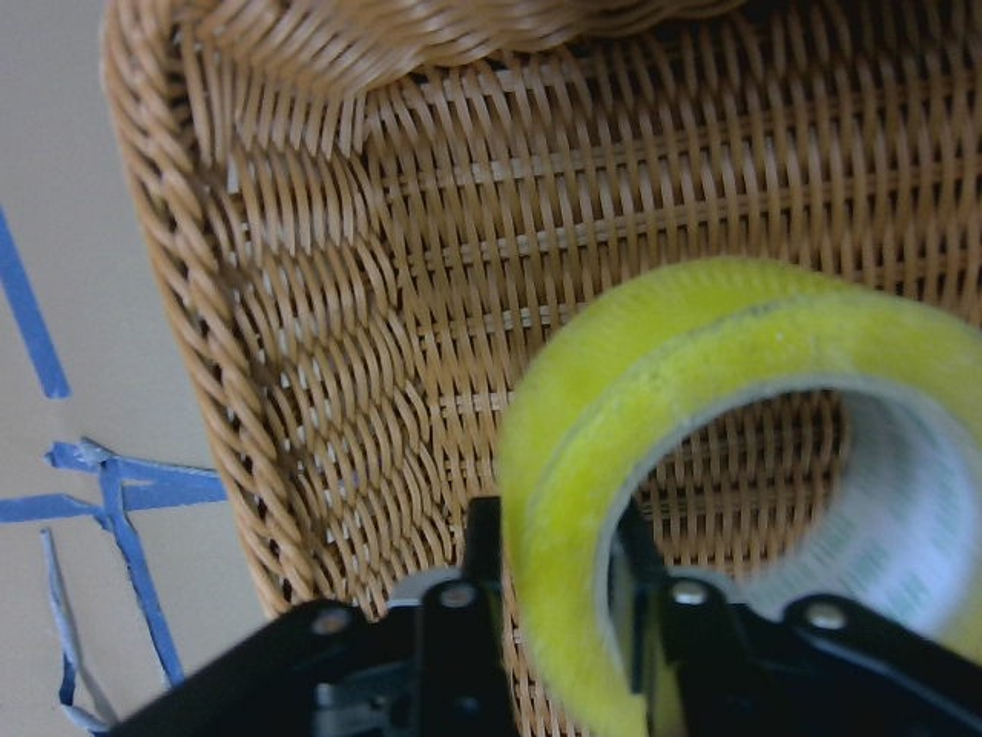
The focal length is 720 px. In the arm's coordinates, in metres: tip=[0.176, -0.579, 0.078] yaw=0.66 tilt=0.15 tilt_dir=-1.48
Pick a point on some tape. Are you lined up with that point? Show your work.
Tape: pixel (700, 338)
Going straight down, the gripper lands at: (555, 540)
Gap right in the image ≈ 0.028 m
Gap up in the image ≈ 0.048 m
Image right, in the arm's axes = (cos(yaw), sin(yaw)) = (cos(0.66), sin(0.66)) = (0.790, 0.613)
Image up, in the arm's axes = (-sin(yaw), cos(yaw)) = (-0.613, 0.790)
Move = gap right × image right + gap up × image up = 0.028 × (0.790, 0.613) + 0.048 × (-0.613, 0.790) = (-0.007, 0.055) m
Target = tip + move = (0.176, -0.579) + (-0.007, 0.055) = (0.169, -0.524) m
Length of the move = √((-0.007)² + 0.055²) = 0.055 m
Lined up (within 0.02 m)? 0.055 ≥ 0.02, so no
